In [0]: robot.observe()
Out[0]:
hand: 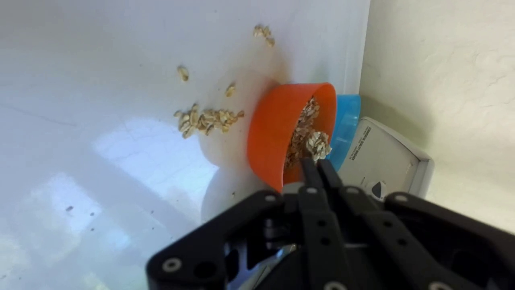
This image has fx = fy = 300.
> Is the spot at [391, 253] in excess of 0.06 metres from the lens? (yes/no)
yes
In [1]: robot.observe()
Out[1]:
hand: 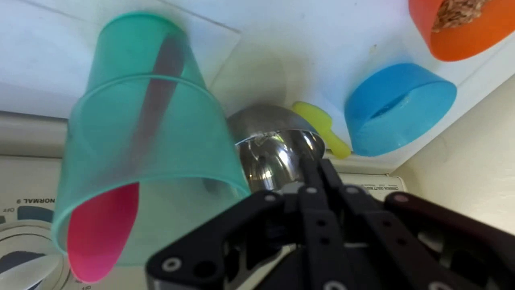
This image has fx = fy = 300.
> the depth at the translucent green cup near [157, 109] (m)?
0.135 metres
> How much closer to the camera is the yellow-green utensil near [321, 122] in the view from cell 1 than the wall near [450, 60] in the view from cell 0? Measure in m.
0.174 metres
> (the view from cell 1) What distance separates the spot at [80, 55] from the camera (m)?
0.206 metres
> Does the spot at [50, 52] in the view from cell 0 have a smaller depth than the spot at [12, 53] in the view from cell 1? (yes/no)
yes
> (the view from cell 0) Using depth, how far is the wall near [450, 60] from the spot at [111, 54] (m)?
0.577 metres
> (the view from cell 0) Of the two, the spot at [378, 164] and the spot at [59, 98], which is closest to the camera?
the spot at [59, 98]
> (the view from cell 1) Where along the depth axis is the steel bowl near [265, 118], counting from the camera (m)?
0.258 metres
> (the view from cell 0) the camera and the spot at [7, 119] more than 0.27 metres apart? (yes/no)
no
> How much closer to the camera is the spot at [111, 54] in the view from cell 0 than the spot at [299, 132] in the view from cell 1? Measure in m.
0.138 metres
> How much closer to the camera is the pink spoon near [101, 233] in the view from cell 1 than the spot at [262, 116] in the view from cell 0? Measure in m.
0.116 metres
